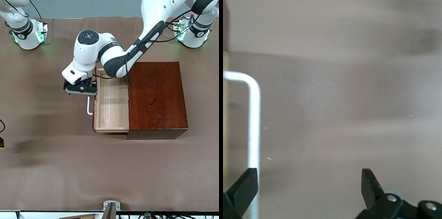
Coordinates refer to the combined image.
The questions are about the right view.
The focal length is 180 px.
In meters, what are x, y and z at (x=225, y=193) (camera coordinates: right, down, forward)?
(-0.069, 0.054, 0.108)

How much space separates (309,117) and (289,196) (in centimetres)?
15.3

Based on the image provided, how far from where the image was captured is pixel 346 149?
36.2cm

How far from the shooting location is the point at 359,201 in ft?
1.205

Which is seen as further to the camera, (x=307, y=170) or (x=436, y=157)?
(x=436, y=157)

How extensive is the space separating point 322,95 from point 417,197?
321 millimetres

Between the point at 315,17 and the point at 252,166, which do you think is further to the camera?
the point at 315,17

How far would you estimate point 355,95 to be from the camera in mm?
371

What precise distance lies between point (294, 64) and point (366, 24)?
182 millimetres

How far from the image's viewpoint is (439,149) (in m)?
0.438

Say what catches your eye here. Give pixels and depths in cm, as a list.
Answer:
- bar [253,132]: 30.5 cm

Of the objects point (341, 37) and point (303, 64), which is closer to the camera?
point (303, 64)

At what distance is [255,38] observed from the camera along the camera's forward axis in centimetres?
31.1

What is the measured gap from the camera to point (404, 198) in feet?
1.319

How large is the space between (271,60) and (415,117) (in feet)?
1.105

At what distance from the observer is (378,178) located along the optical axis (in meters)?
0.383

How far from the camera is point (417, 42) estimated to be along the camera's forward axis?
426mm

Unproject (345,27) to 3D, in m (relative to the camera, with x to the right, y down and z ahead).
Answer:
(0.027, -0.170, 0.369)
